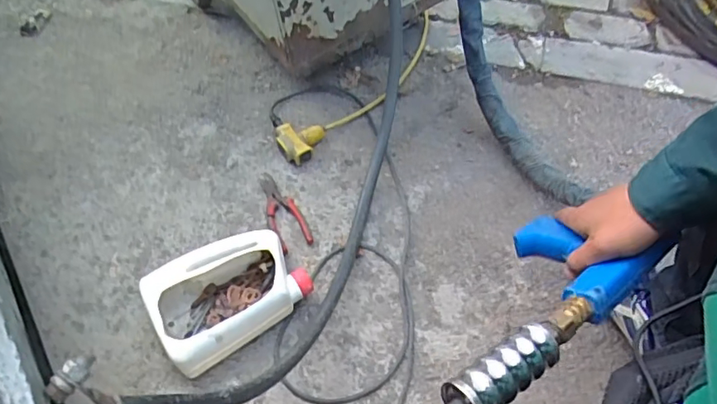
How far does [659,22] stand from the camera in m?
1.19

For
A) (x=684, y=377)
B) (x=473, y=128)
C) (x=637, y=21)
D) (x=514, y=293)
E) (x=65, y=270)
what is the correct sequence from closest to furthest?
(x=684, y=377) < (x=514, y=293) < (x=65, y=270) < (x=473, y=128) < (x=637, y=21)

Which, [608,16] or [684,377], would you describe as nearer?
[684,377]

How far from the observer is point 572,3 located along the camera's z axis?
1242 millimetres

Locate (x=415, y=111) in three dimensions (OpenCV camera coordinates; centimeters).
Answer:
(11.5, -18.4, 110.0)

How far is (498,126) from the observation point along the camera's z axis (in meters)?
1.01

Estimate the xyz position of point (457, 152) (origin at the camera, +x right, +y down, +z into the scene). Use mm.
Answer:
(190, -95, 1045)

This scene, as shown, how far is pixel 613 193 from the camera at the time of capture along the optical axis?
552 millimetres

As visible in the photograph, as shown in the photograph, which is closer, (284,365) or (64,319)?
(284,365)

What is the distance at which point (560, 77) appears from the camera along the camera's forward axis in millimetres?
1129

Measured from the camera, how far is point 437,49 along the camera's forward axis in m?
1.20

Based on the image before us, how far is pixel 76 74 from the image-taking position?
126.9cm

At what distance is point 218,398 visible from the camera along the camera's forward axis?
0.58 m

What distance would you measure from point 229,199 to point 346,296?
301 millimetres

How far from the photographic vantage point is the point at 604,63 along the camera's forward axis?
3.734 ft

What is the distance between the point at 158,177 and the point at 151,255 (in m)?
0.17

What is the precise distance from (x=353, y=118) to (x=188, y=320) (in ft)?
1.62

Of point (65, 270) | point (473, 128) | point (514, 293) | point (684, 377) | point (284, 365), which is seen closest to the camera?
point (684, 377)

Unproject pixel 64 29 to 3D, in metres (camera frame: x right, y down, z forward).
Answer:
(-0.736, -0.432, 1.358)

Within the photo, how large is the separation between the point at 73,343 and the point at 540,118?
36.48 inches

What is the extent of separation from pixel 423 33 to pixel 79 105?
2.546 ft

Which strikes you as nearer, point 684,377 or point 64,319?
point 684,377

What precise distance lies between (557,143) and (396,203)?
0.34 m
